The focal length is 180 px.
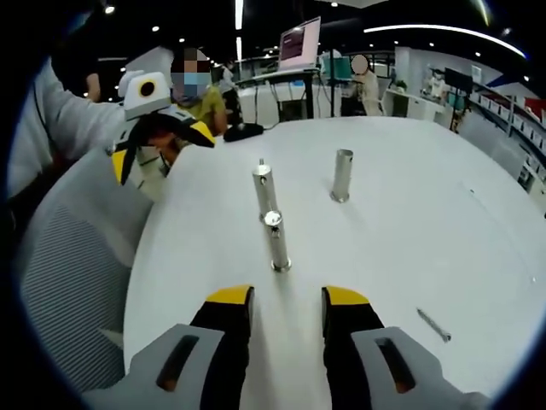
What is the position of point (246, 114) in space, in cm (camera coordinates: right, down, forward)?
(-38.1, -101.3, 175.2)

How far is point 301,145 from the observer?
0.371 metres

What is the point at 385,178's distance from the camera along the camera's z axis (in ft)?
0.834

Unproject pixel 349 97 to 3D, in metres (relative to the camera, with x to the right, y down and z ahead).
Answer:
(0.830, -1.346, 1.794)

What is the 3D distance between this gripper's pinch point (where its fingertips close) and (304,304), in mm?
24

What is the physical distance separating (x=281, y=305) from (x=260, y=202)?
10.6 cm

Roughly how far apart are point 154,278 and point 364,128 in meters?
0.583

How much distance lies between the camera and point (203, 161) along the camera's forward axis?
366 mm

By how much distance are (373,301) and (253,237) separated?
13.5cm

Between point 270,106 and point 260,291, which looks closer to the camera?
point 260,291

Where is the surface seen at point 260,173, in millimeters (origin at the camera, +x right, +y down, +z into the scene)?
(-19, -32, 167)

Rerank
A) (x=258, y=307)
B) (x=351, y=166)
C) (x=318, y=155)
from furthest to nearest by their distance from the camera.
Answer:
(x=318, y=155) > (x=351, y=166) > (x=258, y=307)

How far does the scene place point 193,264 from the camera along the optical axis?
0.170 meters

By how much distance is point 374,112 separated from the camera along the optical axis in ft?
5.650

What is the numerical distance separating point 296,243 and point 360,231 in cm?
7.2

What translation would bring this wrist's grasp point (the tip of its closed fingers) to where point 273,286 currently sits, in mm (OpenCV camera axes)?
(-11, 7, 22)

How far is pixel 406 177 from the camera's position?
255 mm

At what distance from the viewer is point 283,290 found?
144mm

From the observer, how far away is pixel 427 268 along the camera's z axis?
0.132m

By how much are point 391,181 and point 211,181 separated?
30.0 centimetres

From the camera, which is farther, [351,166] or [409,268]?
[351,166]

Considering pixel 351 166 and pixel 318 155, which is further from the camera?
pixel 318 155

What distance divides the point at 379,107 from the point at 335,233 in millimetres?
2215

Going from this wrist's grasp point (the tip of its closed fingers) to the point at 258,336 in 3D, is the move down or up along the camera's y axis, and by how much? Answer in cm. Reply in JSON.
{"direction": "down", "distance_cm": 3.7}

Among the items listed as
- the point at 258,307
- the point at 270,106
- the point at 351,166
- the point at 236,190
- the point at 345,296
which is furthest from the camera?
the point at 270,106

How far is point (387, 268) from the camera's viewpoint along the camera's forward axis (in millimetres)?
145

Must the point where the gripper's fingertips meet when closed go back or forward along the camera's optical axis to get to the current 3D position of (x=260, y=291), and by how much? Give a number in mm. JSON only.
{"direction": "forward", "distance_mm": 19}
